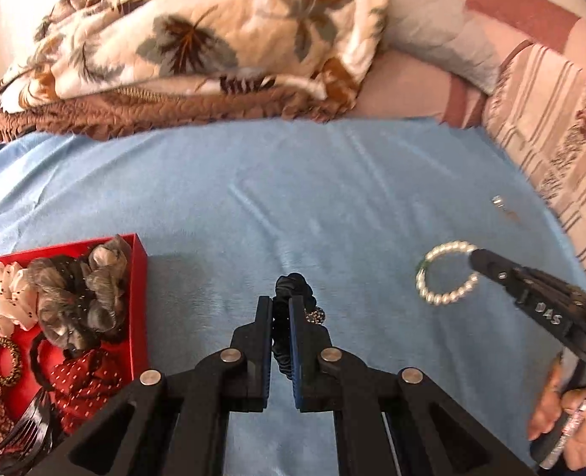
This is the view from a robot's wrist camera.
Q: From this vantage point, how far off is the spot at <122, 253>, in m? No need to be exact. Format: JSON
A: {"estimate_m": 0.17}
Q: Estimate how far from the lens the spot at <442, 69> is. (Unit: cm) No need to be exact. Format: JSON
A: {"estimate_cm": 41}
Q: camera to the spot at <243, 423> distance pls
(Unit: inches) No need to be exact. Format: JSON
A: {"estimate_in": 6}
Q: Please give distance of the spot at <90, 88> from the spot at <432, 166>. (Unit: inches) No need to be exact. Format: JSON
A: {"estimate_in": 22}
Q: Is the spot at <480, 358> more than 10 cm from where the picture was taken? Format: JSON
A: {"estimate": true}
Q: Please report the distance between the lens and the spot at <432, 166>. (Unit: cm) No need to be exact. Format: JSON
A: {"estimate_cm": 37}
